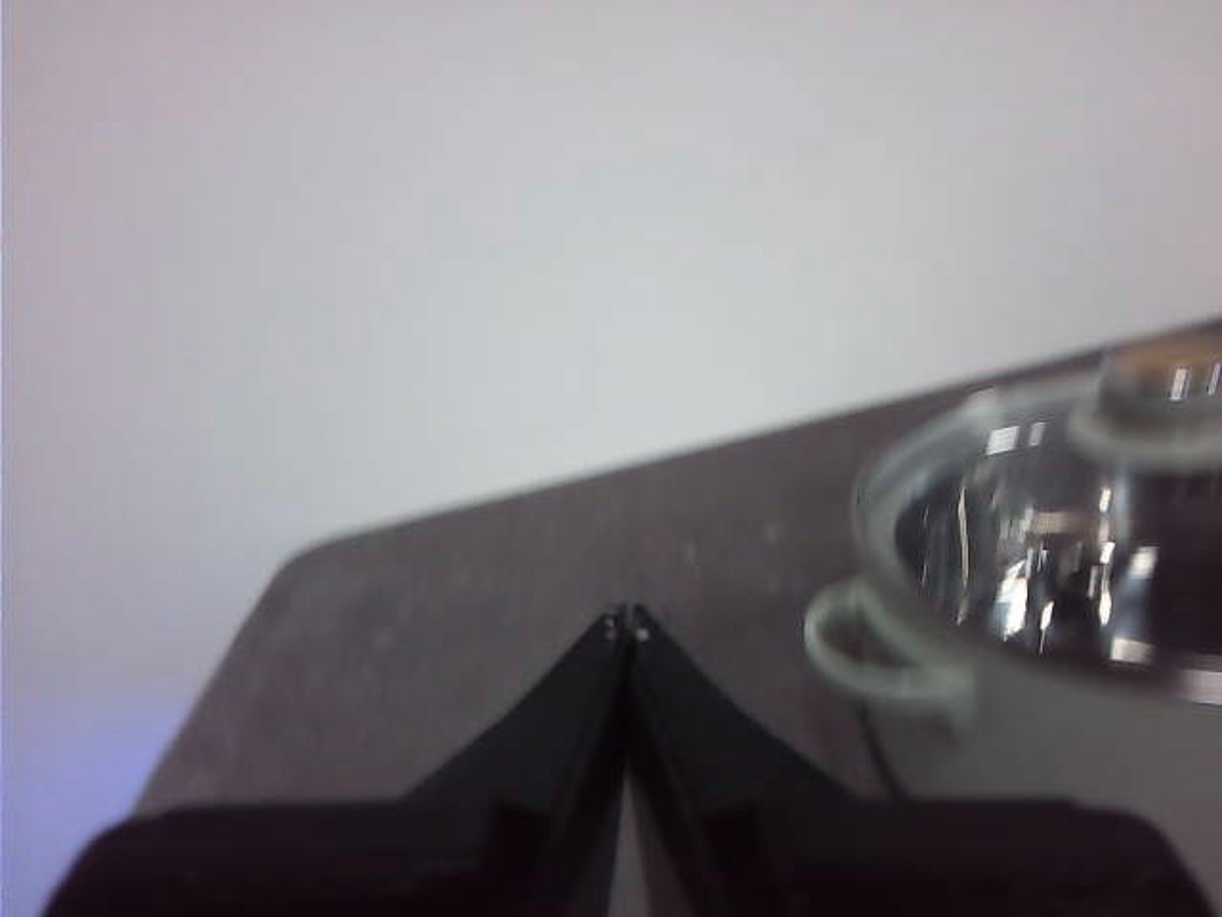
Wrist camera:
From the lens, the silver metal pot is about 42.2 centimetres away.
